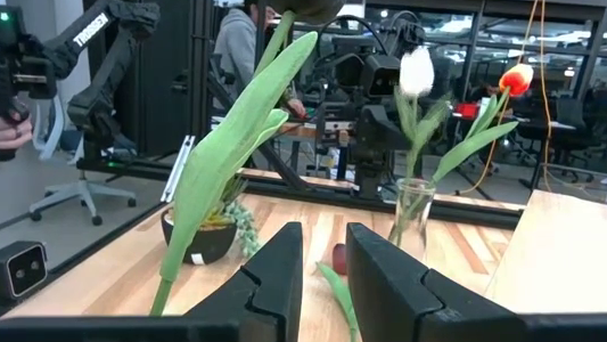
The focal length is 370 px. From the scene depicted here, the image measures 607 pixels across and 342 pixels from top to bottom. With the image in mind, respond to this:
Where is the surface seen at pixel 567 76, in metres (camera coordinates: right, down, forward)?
(3.059, -1.086, 4.334)

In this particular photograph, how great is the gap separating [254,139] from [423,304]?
9.4 centimetres

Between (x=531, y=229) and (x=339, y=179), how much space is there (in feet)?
1.89

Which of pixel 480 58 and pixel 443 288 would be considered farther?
pixel 480 58

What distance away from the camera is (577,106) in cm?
418.4

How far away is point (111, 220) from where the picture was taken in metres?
2.42

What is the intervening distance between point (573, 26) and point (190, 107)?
16.281 feet

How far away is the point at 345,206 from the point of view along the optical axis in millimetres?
745

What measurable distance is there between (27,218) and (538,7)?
5.22 metres

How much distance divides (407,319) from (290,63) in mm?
96

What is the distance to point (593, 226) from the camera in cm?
33.8

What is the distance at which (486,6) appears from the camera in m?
4.26

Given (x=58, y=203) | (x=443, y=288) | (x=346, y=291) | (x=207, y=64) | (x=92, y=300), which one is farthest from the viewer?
(x=58, y=203)

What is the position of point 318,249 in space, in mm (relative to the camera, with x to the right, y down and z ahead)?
(22, 119, 566)

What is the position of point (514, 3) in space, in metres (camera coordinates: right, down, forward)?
(2.369, -1.874, 4.218)

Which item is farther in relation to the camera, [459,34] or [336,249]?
[459,34]

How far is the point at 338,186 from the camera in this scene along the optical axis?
82.1 centimetres

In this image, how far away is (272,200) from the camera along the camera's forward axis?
75.0 centimetres

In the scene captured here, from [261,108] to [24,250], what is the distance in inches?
14.78

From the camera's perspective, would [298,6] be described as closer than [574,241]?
Yes

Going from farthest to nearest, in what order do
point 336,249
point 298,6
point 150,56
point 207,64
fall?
point 150,56 > point 207,64 > point 336,249 > point 298,6

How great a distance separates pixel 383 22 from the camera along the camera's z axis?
1.777 ft

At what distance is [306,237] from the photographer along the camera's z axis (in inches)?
23.54
